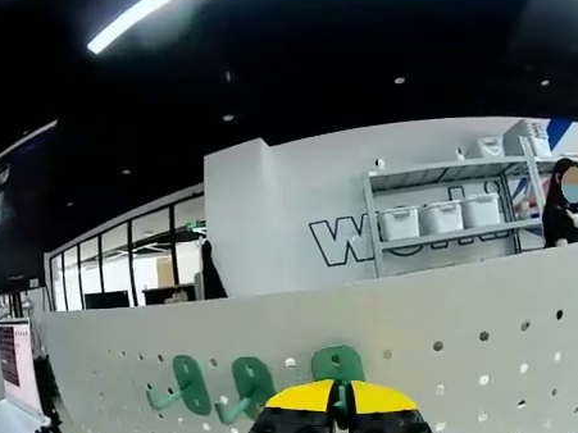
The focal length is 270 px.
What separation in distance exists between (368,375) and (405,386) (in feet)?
0.068

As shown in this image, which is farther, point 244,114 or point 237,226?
point 237,226

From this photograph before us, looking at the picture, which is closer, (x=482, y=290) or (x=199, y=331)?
(x=482, y=290)

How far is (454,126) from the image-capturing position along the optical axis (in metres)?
2.412

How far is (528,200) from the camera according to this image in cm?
170.3

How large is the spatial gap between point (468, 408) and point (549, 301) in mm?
75

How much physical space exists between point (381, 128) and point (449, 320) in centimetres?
284.7

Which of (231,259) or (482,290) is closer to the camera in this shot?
(482,290)

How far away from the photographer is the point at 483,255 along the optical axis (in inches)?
83.72

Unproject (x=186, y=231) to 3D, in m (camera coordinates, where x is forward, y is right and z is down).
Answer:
(3.873, -1.545, 0.178)

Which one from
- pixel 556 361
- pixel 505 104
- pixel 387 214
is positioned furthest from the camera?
pixel 505 104

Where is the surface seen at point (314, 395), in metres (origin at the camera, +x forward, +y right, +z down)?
(0.079, 0.007, 0.062)

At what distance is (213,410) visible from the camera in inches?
5.53

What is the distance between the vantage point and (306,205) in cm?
272.5

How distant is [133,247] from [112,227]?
2.807 ft

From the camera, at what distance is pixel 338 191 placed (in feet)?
8.712

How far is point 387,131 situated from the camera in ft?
8.561

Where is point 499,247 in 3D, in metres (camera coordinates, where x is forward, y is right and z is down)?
(2.087, 2.058, 0.249)

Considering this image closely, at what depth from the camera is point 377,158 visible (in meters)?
2.592

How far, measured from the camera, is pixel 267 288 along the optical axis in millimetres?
2546

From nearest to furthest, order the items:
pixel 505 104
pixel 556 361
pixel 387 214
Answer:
1. pixel 556 361
2. pixel 387 214
3. pixel 505 104

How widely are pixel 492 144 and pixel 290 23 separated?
196.1 cm

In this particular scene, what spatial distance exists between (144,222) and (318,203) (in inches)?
126.41
